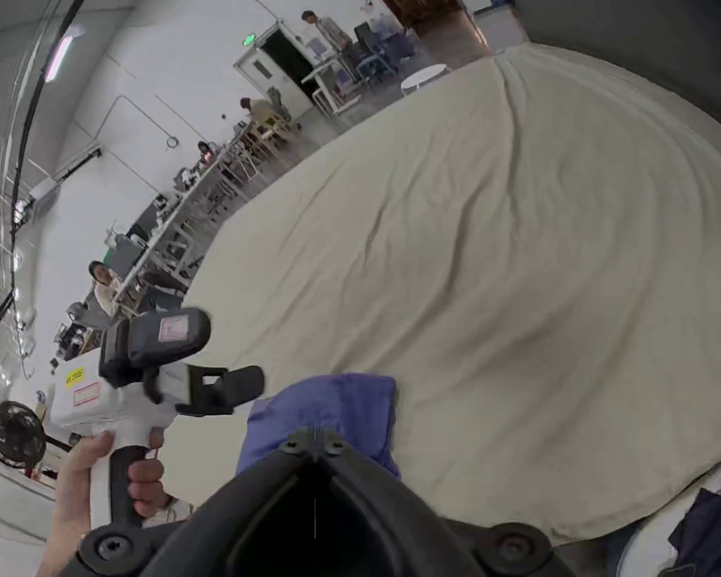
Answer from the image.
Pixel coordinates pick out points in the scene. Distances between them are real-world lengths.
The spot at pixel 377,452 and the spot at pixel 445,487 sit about 9.8cm from each other.
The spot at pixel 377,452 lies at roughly 32.8cm from the camera.
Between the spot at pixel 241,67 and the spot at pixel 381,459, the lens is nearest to the spot at pixel 381,459.
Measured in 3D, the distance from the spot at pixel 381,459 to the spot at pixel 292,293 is 45.8cm.
